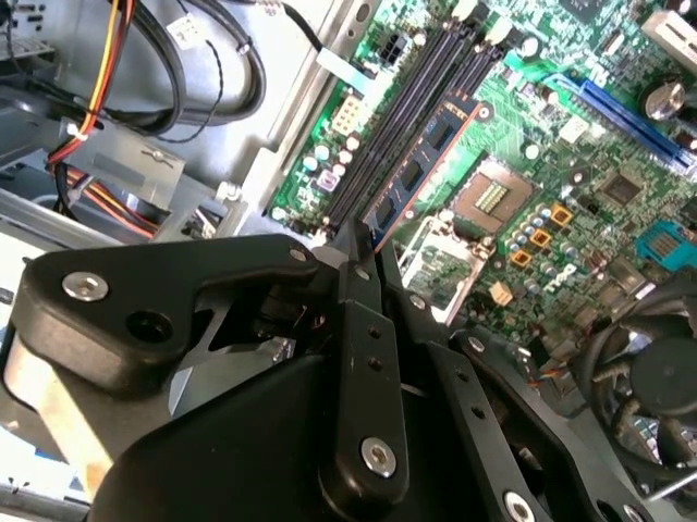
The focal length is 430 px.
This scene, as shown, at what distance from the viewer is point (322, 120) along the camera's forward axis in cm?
24.9

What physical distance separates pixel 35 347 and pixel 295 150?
21.9 cm

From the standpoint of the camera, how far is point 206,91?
25.5 centimetres

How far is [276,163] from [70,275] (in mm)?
213

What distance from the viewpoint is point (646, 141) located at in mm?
245

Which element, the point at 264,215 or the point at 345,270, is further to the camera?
the point at 264,215

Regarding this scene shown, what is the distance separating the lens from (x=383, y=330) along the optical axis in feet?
0.31

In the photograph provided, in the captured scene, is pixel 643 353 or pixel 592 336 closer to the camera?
pixel 643 353

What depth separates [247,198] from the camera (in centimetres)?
28.0

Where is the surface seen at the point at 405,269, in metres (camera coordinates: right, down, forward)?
(0.039, 0.006, 0.287)

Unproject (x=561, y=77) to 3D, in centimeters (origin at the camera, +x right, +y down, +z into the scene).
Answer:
(11.1, -9.5, 22.2)

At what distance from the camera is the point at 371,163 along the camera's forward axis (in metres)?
0.26

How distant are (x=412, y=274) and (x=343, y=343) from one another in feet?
0.67

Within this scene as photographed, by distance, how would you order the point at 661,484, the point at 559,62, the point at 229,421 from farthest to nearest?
the point at 559,62 → the point at 661,484 → the point at 229,421

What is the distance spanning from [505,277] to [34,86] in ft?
0.98

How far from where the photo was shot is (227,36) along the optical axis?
0.779 feet

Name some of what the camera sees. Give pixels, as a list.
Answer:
- ram [425,163]

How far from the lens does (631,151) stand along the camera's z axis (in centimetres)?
25.6
